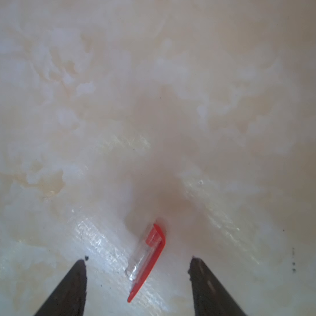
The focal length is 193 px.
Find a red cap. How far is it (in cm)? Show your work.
Position in the image: (150, 249)
Edge pixels: (131, 256), (152, 268)
Apparent size = sqrt((152 - 131)^2 + (268 - 256)^2) = 24 px
True size ≈ 1.6 cm
Depth = focal length * true size / apparent size = 193 * 1.6 / 24 = 12.9 cm
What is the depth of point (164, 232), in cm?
12.6
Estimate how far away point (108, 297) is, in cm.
13.4
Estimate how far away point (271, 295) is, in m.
0.119
